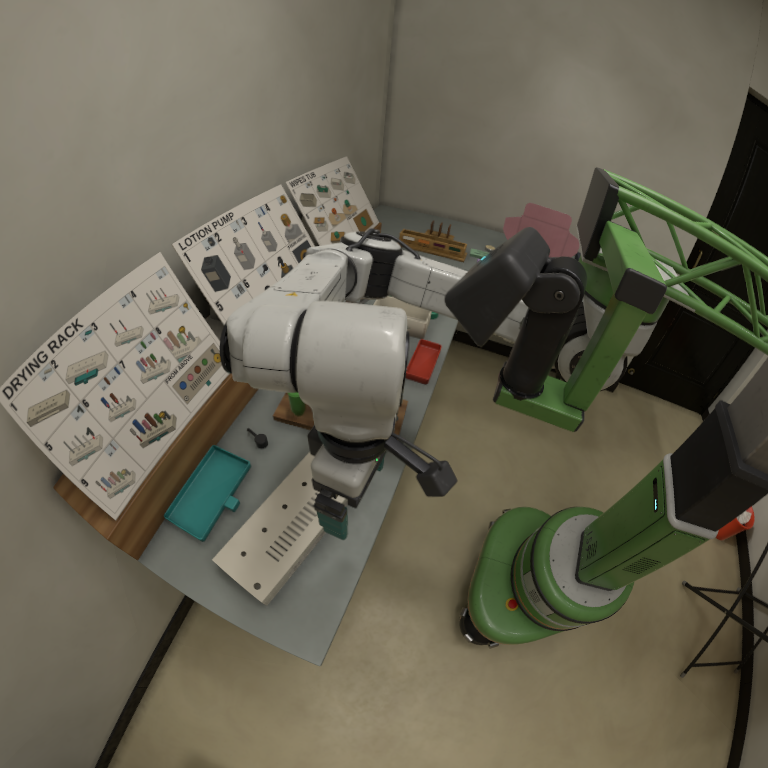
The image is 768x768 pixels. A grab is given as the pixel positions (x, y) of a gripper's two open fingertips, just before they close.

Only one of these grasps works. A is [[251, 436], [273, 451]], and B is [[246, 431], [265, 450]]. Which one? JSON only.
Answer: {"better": "B", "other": "finger_hits_object"}

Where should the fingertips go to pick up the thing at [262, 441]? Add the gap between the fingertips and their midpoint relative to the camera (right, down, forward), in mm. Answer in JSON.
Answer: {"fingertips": [[255, 455], [269, 431]], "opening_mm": 68, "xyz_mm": [-269, 132, 772]}

